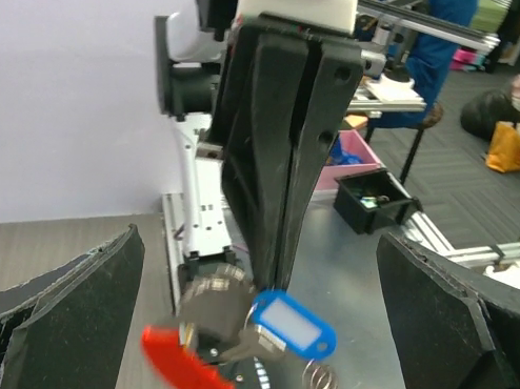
Operator: Express the location of the silver key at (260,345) relative to the camera as a 3D vector in centimetres, with the axes being x forward, y right, z down.
Robot: (20.3, -0.5, 7.6)
Operator: Where does the blue tag lie, in centimetres, relative to the point between the gripper's closed fingertips? Use camera axes x forward, y right, z down.
Robot: (4.7, 2.1, 5.1)
